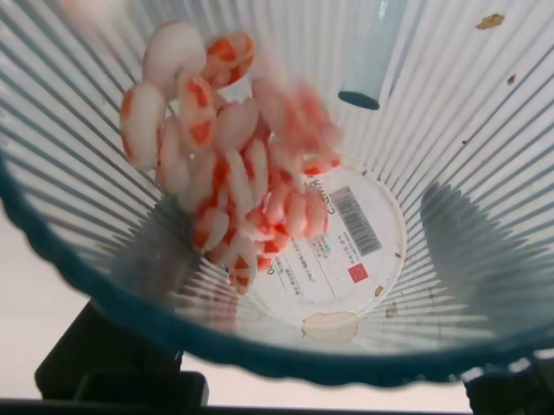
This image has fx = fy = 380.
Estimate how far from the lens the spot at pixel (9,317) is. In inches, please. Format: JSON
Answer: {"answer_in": 14.7}
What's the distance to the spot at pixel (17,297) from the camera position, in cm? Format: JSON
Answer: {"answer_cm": 35.4}
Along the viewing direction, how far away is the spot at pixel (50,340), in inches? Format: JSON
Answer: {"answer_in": 15.9}
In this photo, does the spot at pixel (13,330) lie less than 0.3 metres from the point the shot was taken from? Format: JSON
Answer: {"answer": false}
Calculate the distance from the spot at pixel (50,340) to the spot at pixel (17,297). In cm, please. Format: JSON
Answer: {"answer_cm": 7.6}
